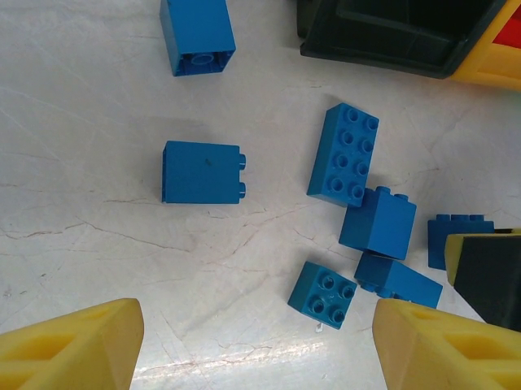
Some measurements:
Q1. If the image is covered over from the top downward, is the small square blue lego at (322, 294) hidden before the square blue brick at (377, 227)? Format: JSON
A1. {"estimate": "no"}

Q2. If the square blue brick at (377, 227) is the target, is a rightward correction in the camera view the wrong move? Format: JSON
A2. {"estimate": "no"}

